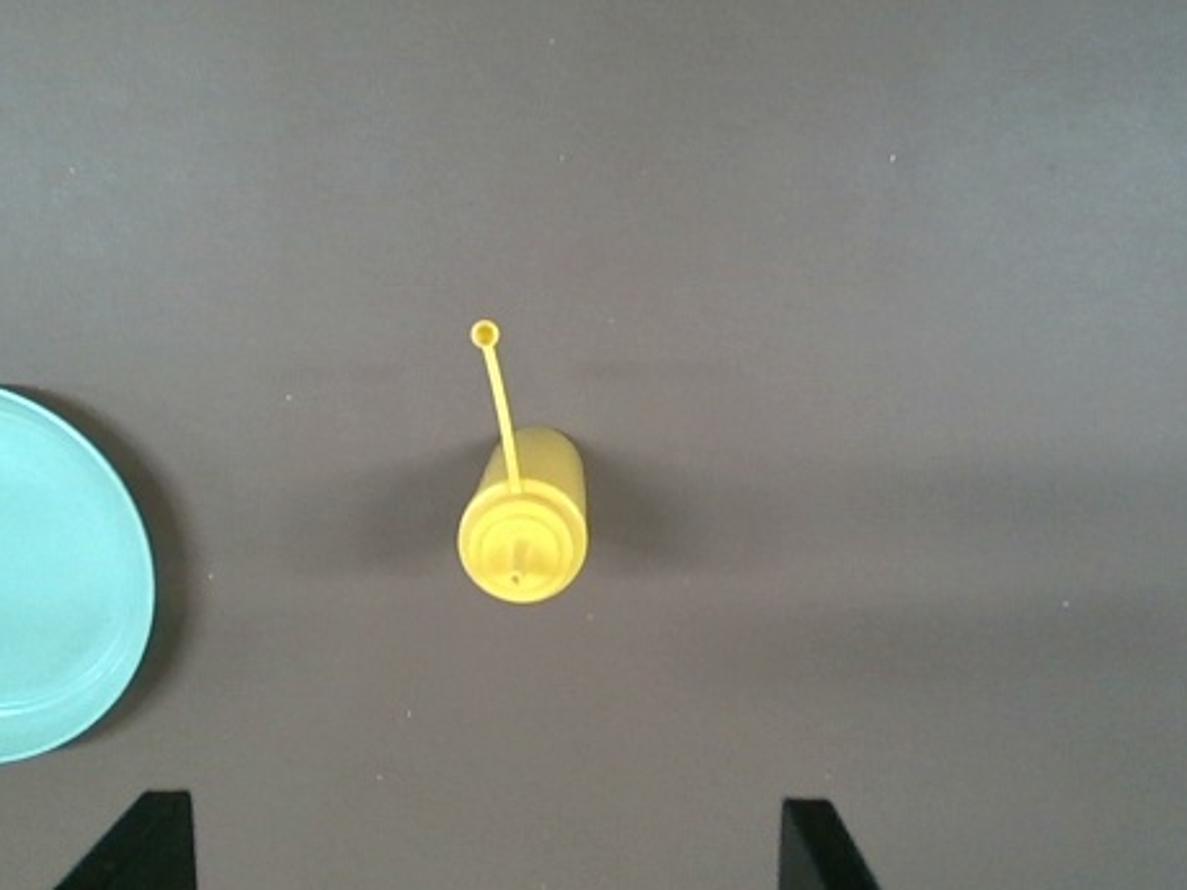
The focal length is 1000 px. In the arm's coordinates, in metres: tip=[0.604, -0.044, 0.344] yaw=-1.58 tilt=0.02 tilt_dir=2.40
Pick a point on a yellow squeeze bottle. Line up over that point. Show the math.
Yellow squeeze bottle: pixel (522, 535)
Spot straight below the gripper: (534, 551)
Offset right in the image ~ -0.004 m
Offset up in the image ~ 0.006 m
Image right, in the arm's axes = (cos(yaw), sin(yaw)) = (cos(-1.58), sin(-1.58)) = (-0.009, -1.000)
Image up, in the arm's axes = (-sin(yaw), cos(yaw)) = (1.000, -0.009)
Move = offset right * image right + offset up * image up = -0.004 * (-0.009, -1.000) + 0.006 * (1.000, -0.009) = (0.006, 0.004) m
Target = tip + move = (0.604, -0.044) + (0.006, 0.004) = (0.610, -0.040) m
Distance to move = sqrt(0.006**2 + 0.004**2) = 0.007 m
Lined up to begin with (within 0.02 m)? 0.007 < 0.02, so yes
